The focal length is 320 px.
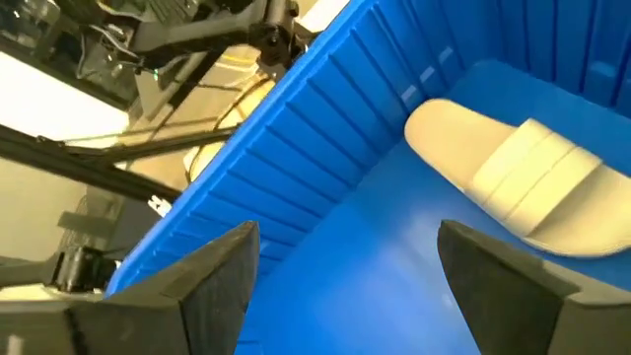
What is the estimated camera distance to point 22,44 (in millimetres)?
2758

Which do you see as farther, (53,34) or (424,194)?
(53,34)

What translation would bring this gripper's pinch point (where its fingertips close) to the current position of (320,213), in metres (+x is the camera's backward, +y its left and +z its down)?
(-0.361, 0.011, 0.033)

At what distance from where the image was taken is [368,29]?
0.32 meters

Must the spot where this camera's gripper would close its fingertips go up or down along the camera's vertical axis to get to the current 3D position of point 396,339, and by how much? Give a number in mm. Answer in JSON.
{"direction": "down", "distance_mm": 168}

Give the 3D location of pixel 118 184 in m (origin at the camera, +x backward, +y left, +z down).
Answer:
(-0.540, 0.345, 0.012)

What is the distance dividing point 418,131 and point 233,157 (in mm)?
237

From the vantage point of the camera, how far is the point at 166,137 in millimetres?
547

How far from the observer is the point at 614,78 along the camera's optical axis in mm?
299

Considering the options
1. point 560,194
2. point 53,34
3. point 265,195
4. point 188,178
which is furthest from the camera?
point 53,34

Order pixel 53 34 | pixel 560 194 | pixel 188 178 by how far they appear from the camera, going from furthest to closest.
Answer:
1. pixel 53 34
2. pixel 188 178
3. pixel 560 194

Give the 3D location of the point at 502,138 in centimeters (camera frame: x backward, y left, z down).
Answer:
(-35.5, -20.3, -4.4)

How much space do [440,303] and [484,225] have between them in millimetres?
101

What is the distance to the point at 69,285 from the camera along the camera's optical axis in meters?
0.60

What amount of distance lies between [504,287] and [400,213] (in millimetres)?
353

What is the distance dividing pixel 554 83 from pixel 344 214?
0.30m

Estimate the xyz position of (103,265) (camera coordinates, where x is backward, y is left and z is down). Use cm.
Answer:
(-66.3, 45.8, 18.4)

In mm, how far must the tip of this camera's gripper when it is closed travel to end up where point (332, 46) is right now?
258

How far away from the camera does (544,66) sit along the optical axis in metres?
0.36

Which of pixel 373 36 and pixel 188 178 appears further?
pixel 188 178

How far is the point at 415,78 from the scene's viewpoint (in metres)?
0.40

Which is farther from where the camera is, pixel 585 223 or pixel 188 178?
pixel 188 178

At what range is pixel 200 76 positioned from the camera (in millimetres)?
829

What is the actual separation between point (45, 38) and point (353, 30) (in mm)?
3739

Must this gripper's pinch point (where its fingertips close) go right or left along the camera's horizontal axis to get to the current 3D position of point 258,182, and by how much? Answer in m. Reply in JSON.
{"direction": "left", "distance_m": 0.083}

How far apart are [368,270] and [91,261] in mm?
580

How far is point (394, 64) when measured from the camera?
368 millimetres
